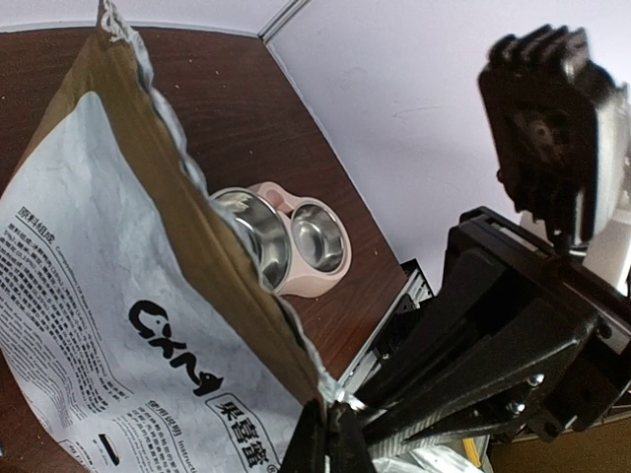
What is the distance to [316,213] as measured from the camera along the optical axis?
1.761 ft

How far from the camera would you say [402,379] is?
0.098m

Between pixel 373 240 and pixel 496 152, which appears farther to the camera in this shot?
pixel 373 240

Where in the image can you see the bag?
(119,297)

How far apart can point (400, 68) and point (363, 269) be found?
17.49 inches

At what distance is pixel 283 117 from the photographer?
648mm

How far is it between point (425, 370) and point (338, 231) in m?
0.458

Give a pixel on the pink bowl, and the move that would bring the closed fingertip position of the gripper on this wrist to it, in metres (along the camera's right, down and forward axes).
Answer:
(330, 279), offset (0.009, -0.004, 0.402)

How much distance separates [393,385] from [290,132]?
618 millimetres

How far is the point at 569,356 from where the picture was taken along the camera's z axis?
82 millimetres

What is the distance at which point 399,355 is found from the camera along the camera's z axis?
0.105m

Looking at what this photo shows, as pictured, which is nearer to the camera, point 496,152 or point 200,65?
point 496,152

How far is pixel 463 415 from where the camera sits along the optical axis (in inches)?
4.17

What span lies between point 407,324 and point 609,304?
554mm

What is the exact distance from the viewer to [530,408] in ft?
0.323

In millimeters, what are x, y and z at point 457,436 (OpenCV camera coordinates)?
(49, 70, 102)

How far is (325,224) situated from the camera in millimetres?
550

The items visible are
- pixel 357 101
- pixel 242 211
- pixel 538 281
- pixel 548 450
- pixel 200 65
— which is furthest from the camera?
pixel 548 450

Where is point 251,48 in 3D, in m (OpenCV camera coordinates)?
(-0.168, -0.458, 0.665)
